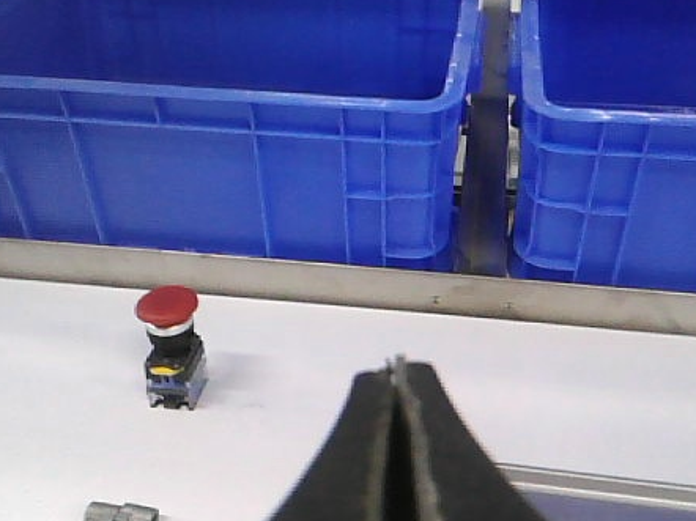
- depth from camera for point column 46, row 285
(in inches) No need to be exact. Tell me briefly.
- From the viewpoint of this photo, point column 46, row 285 is 26 inches away.
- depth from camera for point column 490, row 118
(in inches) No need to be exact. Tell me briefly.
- From the viewpoint of this photo, point column 490, row 118 is 30 inches away.
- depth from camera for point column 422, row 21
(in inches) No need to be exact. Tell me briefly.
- From the viewpoint of this photo, point column 422, row 21 is 31 inches away.
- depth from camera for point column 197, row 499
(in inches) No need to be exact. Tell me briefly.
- From the viewpoint of this photo, point column 197, row 499 is 18 inches away.
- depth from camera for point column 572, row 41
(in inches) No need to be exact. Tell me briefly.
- From the viewpoint of this photo, point column 572, row 41 is 30 inches away.
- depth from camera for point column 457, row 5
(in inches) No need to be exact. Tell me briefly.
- From the viewpoint of this photo, point column 457, row 5 is 30 inches away.
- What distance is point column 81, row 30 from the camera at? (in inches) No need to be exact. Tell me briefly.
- Point column 81, row 30 lies at roughly 32 inches from the camera.
